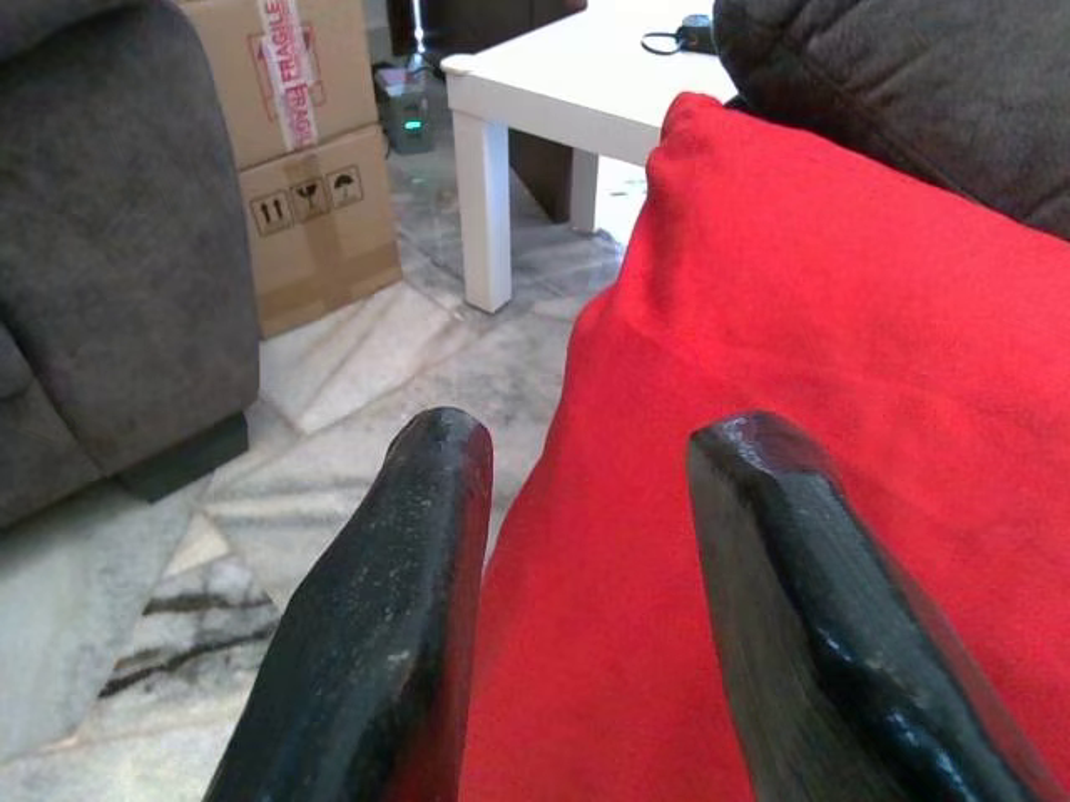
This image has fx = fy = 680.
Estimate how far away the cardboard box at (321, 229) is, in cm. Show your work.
Actual size: about 21.5 cm
Endpoints: (310, 150), (333, 307)
Size in pixels = sqrt((333 - 310)^2 + (307 - 150)^2) = 159 px
Depth = focal length * actual size / size in pixels = 680 * 21.5 / 159 = 91.9 cm
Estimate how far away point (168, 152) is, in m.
0.535
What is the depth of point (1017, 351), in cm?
21.5
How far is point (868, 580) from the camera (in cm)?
6.1
